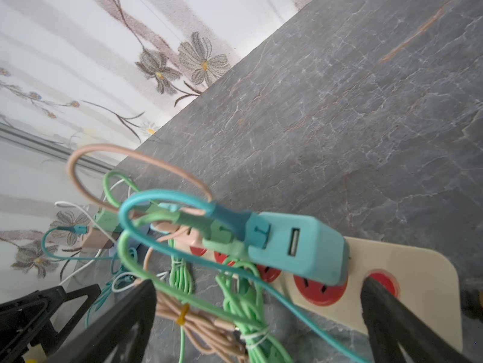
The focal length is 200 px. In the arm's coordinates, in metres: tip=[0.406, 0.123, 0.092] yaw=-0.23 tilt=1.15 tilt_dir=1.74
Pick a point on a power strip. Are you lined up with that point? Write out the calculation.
Power strip: at (417, 274)
Spot straight below the gripper: (329, 298)
Gap right in the image ≈ 0.057 m
Gap up in the image ≈ 0.009 m
Image right, in the arm's axes = (cos(yaw), sin(yaw)) = (cos(-0.23), sin(-0.23)) = (0.974, -0.228)
Image up, in the arm's axes = (-sin(yaw), cos(yaw)) = (0.228, 0.974)
Move = gap right · image right + gap up · image up = 0.057 · (0.974, -0.228) + 0.009 · (0.228, 0.974) = (0.058, -0.004) m
Goal = tip + move = (0.406, 0.123) + (0.058, -0.004) = (0.464, 0.119) m
Length of the move = √(0.058² + (-0.004)²) = 0.058 m
Lined up (within 0.02 m)? 0.058 ≥ 0.02, so no
